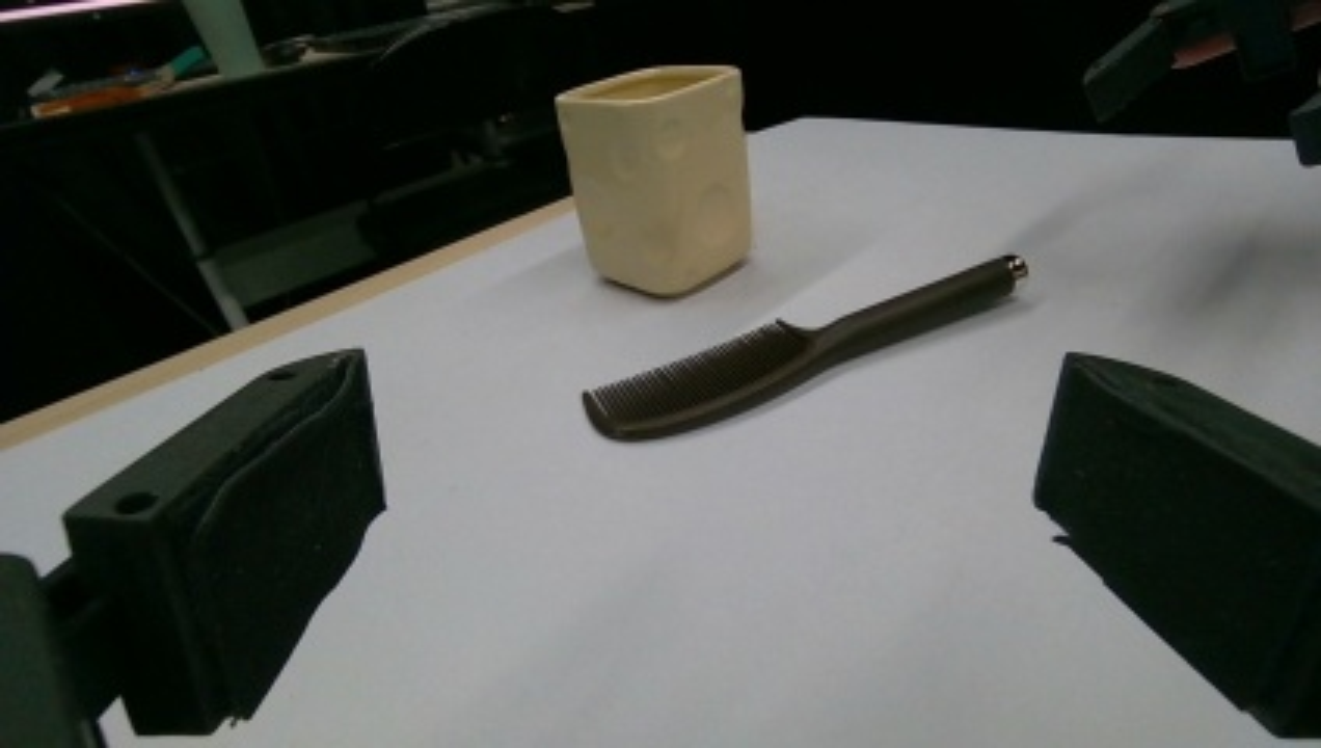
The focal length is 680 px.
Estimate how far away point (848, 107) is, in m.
0.94
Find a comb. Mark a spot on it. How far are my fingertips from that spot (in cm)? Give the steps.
Where the fingertips would meet: at (721, 386), depth ≈ 11.2 cm
Comb: at (780, 353), depth ≈ 30.9 cm
Forward = object depth - fingertip depth = 30.9 - 11.2 = 19.7 cm
Right of the fingertips ≈ 4.5 cm
Down from the fingertips ≈ -1.2 cm
Straight-line distance = √(forward² + right² + down²) = √(19.7² + 4.5² + (-1.2)²) = 20.2 cm
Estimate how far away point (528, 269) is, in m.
0.46
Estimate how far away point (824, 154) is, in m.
0.60
